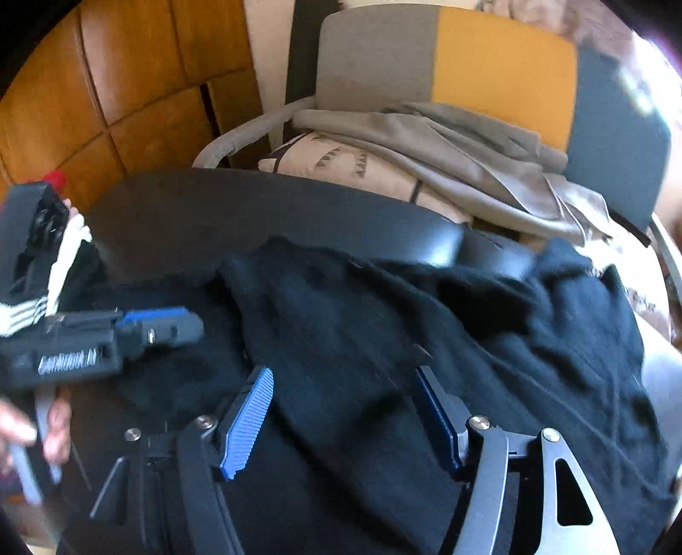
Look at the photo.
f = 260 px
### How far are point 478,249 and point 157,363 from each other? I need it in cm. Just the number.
27

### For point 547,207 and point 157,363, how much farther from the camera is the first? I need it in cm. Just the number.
21

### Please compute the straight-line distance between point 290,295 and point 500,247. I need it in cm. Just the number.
19

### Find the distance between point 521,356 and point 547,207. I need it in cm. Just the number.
41

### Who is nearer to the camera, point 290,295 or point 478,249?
point 290,295

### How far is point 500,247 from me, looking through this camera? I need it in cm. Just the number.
21

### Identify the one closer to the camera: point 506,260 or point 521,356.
point 521,356

